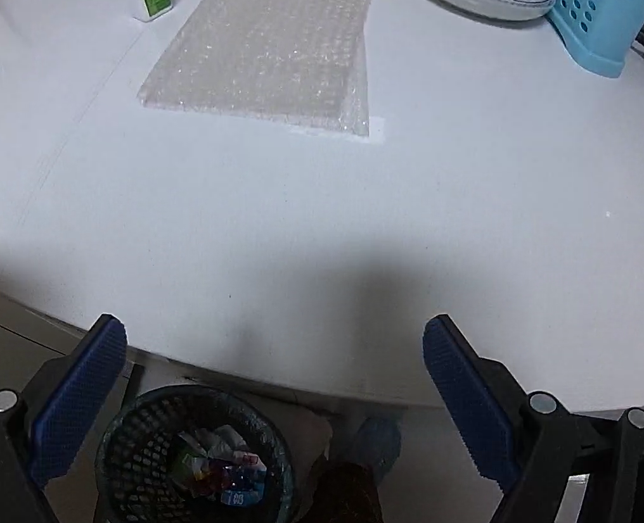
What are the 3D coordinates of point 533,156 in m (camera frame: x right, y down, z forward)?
(0.165, -0.075, 0.261)

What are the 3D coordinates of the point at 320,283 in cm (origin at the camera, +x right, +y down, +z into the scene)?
(-0.1, 1.2, 21.8)

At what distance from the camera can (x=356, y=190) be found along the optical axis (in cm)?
24.4

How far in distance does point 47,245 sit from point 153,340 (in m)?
0.110

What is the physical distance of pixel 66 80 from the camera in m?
0.293

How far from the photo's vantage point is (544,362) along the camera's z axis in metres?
0.200

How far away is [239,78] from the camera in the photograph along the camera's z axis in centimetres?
28.4

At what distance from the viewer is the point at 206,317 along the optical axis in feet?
0.684

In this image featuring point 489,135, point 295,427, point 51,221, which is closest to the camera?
point 51,221

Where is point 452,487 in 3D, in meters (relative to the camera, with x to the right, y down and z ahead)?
(0.351, 0.595, 0.861)

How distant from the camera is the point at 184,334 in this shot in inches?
8.03

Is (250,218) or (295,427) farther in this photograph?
(295,427)

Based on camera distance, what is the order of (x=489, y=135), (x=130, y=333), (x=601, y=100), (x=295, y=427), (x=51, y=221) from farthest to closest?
1. (x=295, y=427)
2. (x=601, y=100)
3. (x=489, y=135)
4. (x=51, y=221)
5. (x=130, y=333)

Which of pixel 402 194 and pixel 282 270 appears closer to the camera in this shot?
pixel 282 270

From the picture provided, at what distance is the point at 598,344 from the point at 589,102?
23.9cm

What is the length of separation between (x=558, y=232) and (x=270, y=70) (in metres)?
0.253

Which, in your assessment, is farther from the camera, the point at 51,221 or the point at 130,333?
the point at 51,221

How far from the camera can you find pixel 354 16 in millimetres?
326

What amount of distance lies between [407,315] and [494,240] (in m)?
0.077

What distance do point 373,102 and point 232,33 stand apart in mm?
154

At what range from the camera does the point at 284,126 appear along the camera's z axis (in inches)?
10.43

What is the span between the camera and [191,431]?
62.7 cm

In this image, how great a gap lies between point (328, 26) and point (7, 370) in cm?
65.1
